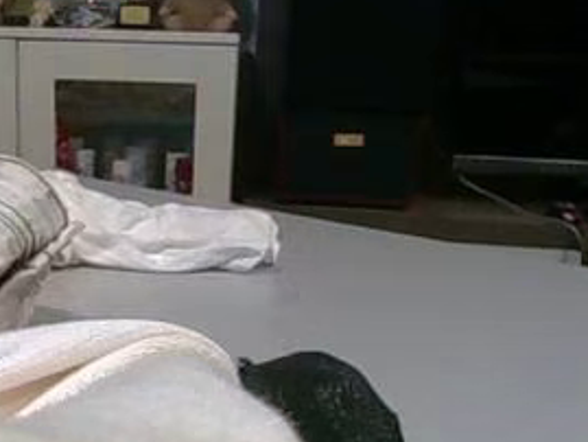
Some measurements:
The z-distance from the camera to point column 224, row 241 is 781 mm.
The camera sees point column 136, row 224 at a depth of 745 mm.
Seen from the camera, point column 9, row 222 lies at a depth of 453 mm.
